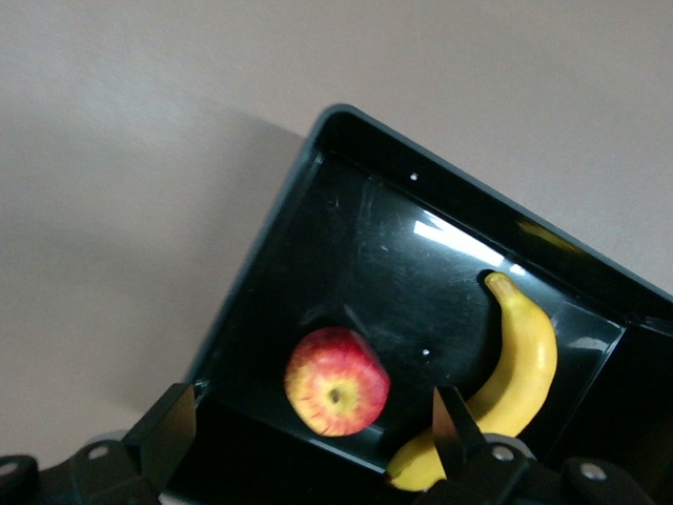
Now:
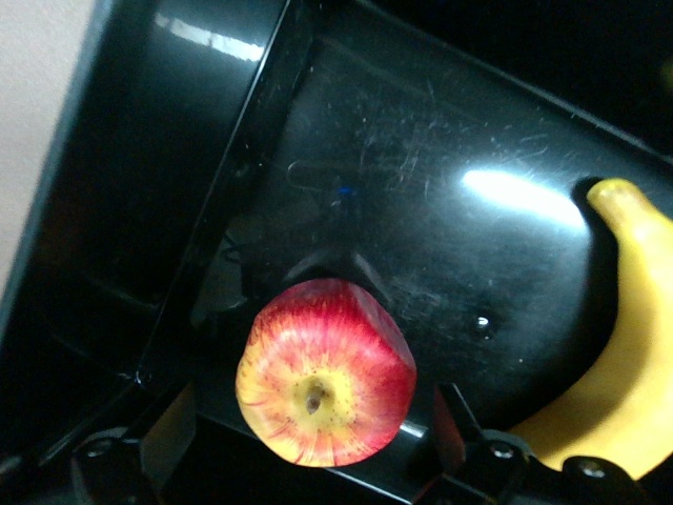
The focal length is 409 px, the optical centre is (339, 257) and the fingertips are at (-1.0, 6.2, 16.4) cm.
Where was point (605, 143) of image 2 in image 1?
[495, 250]
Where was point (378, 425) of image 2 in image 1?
[369, 410]
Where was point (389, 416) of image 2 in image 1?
[375, 405]
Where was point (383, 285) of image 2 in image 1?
[366, 330]
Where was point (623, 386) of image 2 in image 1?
[501, 390]
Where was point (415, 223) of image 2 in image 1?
[387, 293]
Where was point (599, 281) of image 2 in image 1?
[492, 329]
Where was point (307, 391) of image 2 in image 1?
[332, 392]
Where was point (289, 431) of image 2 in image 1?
[322, 414]
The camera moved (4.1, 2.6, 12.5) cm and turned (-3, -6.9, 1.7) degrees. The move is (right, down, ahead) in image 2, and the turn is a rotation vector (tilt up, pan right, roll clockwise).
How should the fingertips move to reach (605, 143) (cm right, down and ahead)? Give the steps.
Same point in image 1: (495, 250)
Lens distortion: small
With the camera's turn undone = (495, 250) rotated by (3, 6.9, -1.7) degrees = (554, 222)
Shift in y = 222 - 143 = 79 px
Pixels from centre = 222 - 257 = -35 px
Depth = (focal length × move down - pixels from centre × move ahead) / shift = (409 × 2.6 - (-35) × 12.5) / 79 = (1063.4 - (-437.5)) / 79 = 1500.9 / 79 = 19.0 cm
Right of the camera = (x - centre x) × depth / focal length = (605 - 339) × 19.0 / 409 = 12.4 cm
Down from the camera = (y - centre y) × depth / focal length = (143 - 257) × 19.0 / 409 = -5.3 cm
From the fingertips = (right, down, depth) - fingertips = (12.4, -5.3, 19.0) - (-1.0, 6.2, 16.4) = (13.4, -11.5, 2.6) cm
Between the fingers? no
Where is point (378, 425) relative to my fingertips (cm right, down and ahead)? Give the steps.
Same point in image 1: (369, 410)
Lens distortion: small
With the camera's turn undone = (369, 410) rotated by (3, 6.9, -1.7) degrees = (422, 387)
Shift in x = 422 - 378 = 44 px
Pixels from centre = 422 - 339 = 83 px
Depth = (focal length × move right - pixels from centre × move ahead) / shift = (409 × 4.1 - 83 × 12.5) / 44 = (1676.9 - 1037.5) / 44 = 639.4 / 44 = 14.5 cm
Right of the camera = (x - centre x) × depth / focal length = (378 - 339) × 14.5 / 409 = 1.4 cm
Down from the camera = (y - centre y) × depth / focal length = (425 - 257) × 14.5 / 409 = 6.0 cm
From the fingertips = (right, down, depth) - fingertips = (1.4, 6.0, 14.5) - (-1.0, 6.2, 16.4) = (2.4, -0.2, -1.9) cm
Between the fingers? maybe
